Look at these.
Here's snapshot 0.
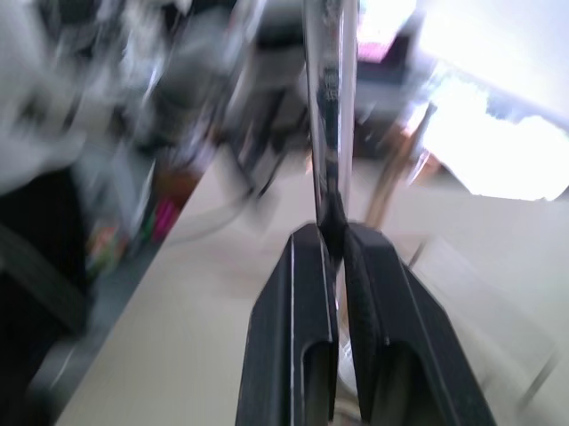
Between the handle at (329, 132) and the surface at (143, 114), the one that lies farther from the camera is the surface at (143, 114).
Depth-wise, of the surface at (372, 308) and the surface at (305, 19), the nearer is the surface at (372, 308).
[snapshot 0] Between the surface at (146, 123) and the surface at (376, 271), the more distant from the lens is the surface at (146, 123).
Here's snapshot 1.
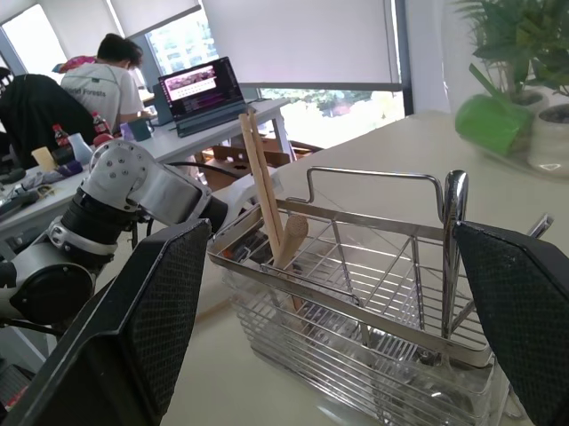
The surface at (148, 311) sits 0.063 m from the camera.
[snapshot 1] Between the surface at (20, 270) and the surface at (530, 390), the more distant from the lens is the surface at (20, 270).
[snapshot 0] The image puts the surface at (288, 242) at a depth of 0.083 m.
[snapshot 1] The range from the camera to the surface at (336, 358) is 0.242 m.
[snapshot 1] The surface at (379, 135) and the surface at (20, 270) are 0.709 m apart.
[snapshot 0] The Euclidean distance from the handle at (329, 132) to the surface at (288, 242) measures 0.029 m.
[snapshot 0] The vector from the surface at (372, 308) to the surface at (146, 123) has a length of 0.341 m.
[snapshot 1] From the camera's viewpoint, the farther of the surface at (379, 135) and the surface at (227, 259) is the surface at (379, 135).
